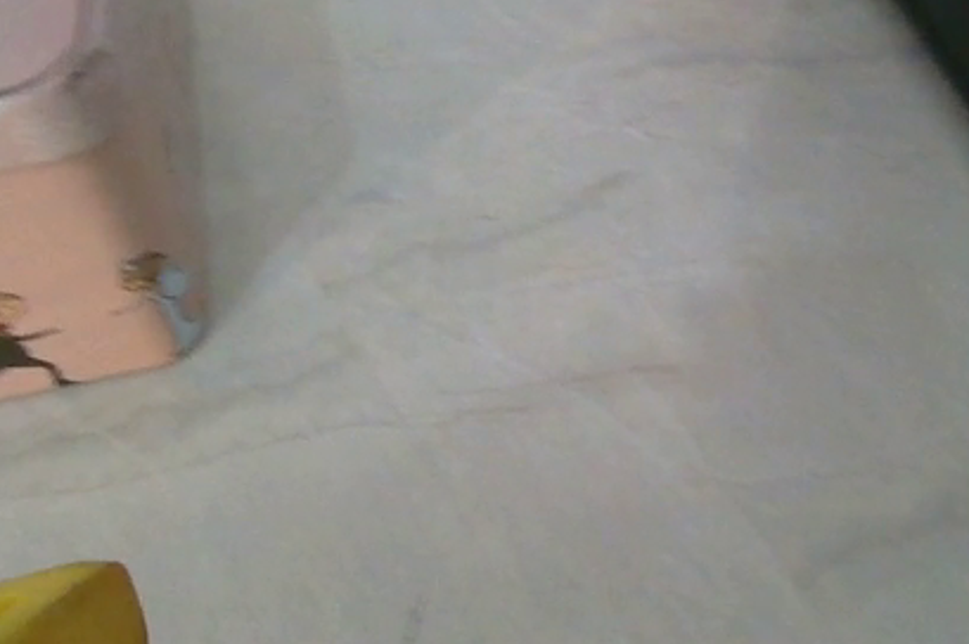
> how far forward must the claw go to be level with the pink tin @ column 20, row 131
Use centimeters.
9cm
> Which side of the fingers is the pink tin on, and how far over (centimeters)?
left 10cm
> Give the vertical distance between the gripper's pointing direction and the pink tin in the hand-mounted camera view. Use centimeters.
up 2cm
